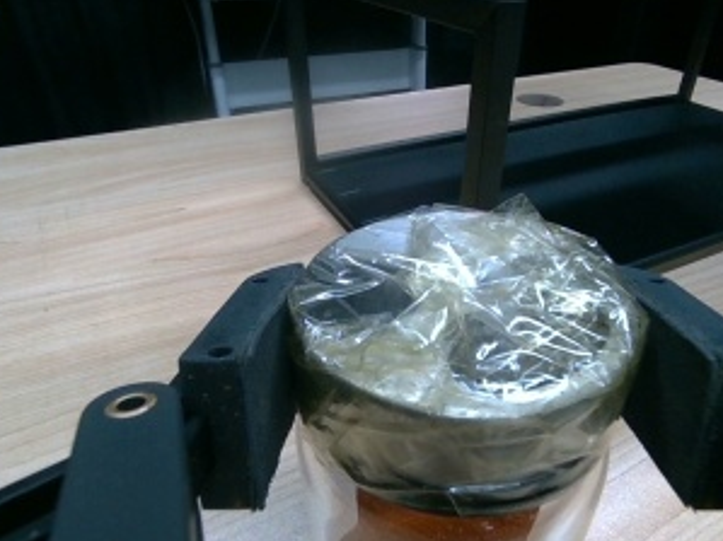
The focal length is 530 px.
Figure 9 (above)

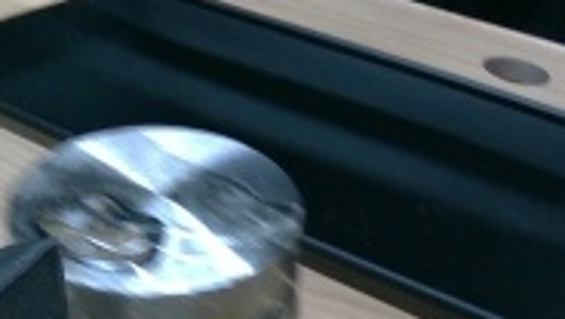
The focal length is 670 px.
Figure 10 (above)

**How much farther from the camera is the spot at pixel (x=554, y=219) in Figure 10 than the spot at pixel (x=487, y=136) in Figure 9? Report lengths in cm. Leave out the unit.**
11.3

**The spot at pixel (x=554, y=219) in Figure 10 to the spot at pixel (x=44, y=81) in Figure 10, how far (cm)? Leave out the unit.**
23.6

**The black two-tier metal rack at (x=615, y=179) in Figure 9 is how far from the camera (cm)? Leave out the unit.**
29.3

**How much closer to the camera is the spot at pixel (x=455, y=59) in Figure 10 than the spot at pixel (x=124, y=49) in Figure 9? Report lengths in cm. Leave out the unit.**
137.5

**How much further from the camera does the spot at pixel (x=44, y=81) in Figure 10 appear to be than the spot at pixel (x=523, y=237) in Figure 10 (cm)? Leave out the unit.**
6.7

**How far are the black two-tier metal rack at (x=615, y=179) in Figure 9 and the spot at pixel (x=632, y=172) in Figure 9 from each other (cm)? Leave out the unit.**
1.8

